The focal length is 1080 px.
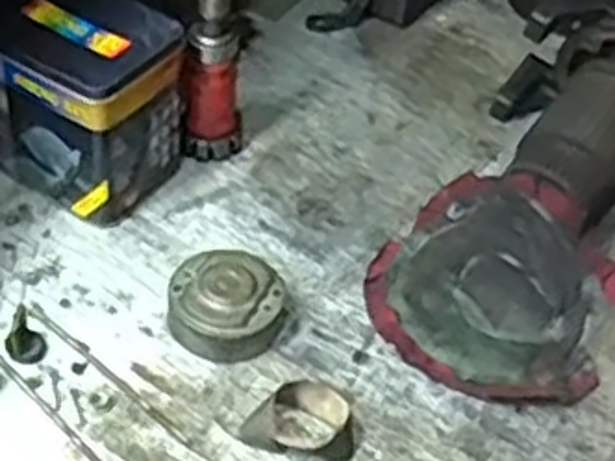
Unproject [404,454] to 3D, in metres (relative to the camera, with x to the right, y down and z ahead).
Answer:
(0.059, 0.136, 0.654)

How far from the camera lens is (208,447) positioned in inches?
25.22

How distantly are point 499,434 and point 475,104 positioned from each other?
0.320m

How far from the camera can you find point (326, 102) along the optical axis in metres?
0.874

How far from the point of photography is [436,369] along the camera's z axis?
696mm

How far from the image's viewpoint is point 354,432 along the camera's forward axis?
2.149 ft

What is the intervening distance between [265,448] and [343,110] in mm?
327

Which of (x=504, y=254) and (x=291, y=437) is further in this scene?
(x=504, y=254)

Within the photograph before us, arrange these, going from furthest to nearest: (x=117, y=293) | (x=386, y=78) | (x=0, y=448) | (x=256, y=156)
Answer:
(x=386, y=78), (x=256, y=156), (x=117, y=293), (x=0, y=448)

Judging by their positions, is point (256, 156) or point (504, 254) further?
point (256, 156)

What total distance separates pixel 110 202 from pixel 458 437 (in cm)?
28.9

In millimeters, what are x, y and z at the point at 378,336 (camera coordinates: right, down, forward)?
(47, 70, 711)

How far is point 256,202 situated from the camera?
789 millimetres

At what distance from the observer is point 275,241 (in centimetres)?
76.4

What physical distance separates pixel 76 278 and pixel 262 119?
21.8 centimetres

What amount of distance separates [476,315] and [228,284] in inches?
6.58

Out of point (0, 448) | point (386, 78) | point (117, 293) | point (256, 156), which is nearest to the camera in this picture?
point (0, 448)

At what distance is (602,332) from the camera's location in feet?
0.989

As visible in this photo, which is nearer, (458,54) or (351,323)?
(351,323)

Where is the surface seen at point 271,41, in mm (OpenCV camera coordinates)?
(-31, -162, 931)

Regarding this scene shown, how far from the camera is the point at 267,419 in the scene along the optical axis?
64.2 centimetres

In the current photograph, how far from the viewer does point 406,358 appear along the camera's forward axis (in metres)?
0.702

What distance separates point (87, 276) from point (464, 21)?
0.443 m
